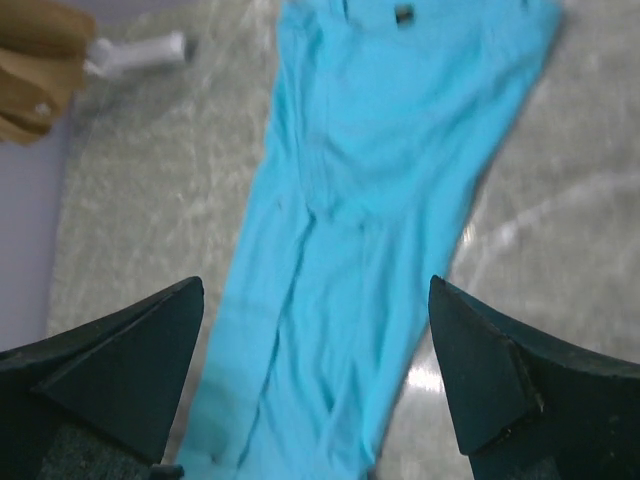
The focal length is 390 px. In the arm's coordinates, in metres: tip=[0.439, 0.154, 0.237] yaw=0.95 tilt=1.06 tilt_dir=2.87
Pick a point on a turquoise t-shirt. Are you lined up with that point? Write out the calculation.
Turquoise t-shirt: at (398, 95)
Spot straight below the gripper: (459, 278)
Error right in the picture ≈ -0.052 m
Error up in the picture ≈ 0.176 m
Picture right, in the arm's axes = (cos(yaw), sin(yaw)) = (cos(0.95), sin(0.95)) = (0.582, 0.813)
Picture up, in the arm's axes = (-sin(yaw), cos(yaw)) = (-0.813, 0.582)
Move = error right · picture right + error up · picture up = -0.052 · (0.582, 0.813) + 0.176 · (-0.813, 0.582) = (-0.173, 0.060) m
New position = tip + move = (0.439, 0.154) + (-0.173, 0.060) = (0.266, 0.214) m
Distance to move = √((-0.173)² + 0.060²) = 0.183 m
Lined up (within 0.02 m)? 0.183 ≥ 0.02, so no
